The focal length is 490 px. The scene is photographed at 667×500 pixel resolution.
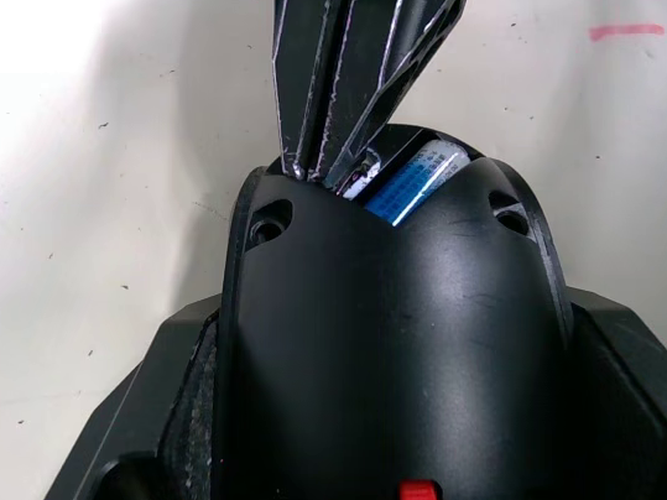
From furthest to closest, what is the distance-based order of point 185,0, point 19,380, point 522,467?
point 185,0
point 19,380
point 522,467

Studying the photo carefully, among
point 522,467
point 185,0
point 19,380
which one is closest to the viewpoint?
point 522,467

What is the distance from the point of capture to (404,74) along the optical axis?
0.084 meters

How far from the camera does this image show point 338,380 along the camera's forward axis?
0.232 ft

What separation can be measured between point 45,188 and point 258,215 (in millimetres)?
78

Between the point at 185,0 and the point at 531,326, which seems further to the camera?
the point at 185,0

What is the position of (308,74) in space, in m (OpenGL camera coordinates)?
(-0.004, 0.030, -0.084)

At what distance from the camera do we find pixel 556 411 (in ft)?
0.235

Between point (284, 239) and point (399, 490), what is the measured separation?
0.137 feet

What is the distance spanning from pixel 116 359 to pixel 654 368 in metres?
0.101

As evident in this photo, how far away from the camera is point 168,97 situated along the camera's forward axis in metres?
0.140

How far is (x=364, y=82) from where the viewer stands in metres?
0.082

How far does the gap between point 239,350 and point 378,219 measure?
3.1 cm

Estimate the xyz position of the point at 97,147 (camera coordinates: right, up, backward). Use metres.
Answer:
(-0.065, 0.028, -0.134)

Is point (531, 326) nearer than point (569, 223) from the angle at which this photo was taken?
Yes

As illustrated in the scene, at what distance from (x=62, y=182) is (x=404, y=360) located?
0.349ft

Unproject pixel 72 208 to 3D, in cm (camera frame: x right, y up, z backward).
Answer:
(-6.7, 1.1, -12.6)

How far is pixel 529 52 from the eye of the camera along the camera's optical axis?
5.62 inches

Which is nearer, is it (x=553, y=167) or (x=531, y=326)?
(x=531, y=326)

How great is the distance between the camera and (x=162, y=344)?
71mm

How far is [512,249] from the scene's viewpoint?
82 mm

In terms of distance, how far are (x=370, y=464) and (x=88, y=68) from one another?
0.461 ft

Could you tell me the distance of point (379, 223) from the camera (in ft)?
0.268
